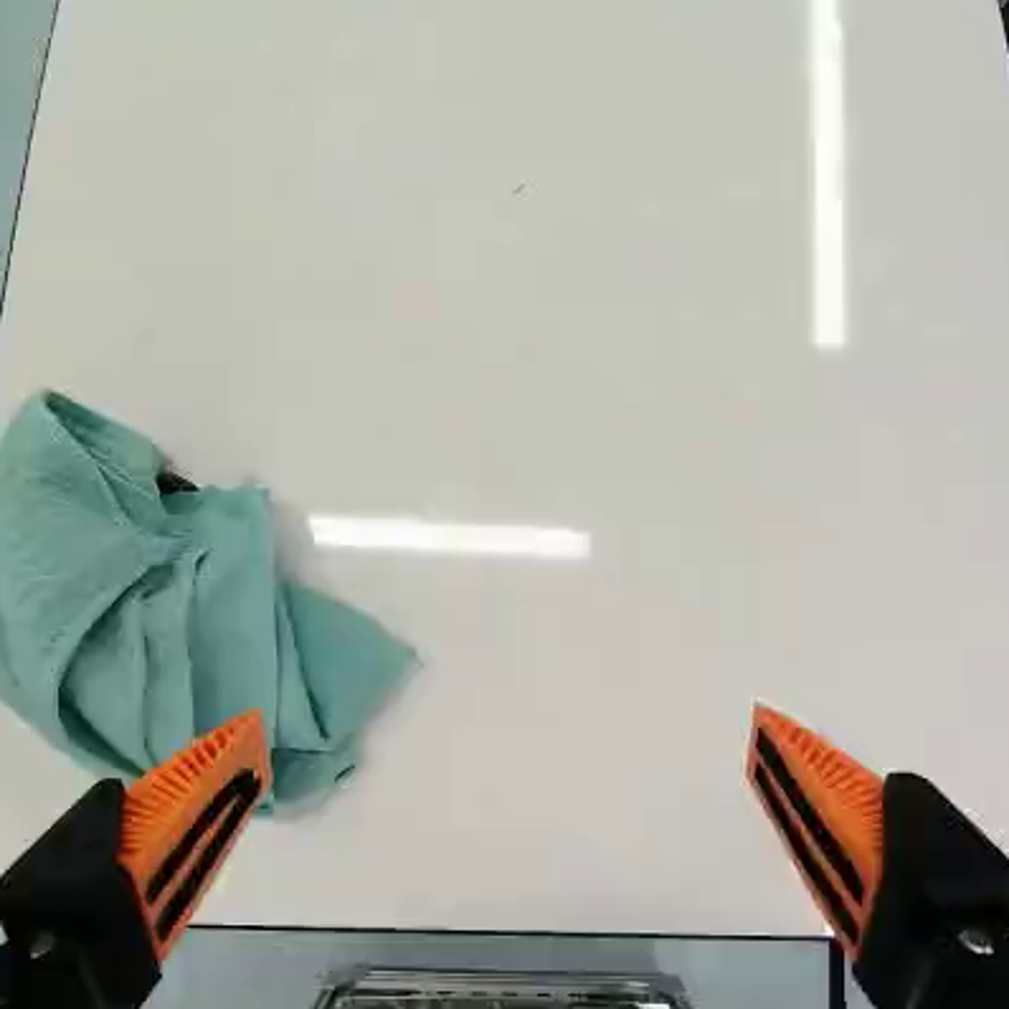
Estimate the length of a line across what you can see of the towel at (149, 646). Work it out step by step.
Real size ≈ 13.9 cm
Edges: (84, 760), (242, 486)
Size in the image = √((242 − 84)² + (760 − 486)²) = 316 px
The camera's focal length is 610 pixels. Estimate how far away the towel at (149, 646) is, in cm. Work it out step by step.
Distance from the camera = focal length × real size / size in the image = 610 × 13.9 / 316 = 26.8 cm
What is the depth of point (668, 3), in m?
0.364
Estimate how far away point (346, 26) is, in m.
0.360
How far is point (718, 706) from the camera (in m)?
0.303
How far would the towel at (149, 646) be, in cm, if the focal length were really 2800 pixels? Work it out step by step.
Distance from the camera = focal length × real size / size in the image = 2800 × 13.9 / 316 = 123.2 cm
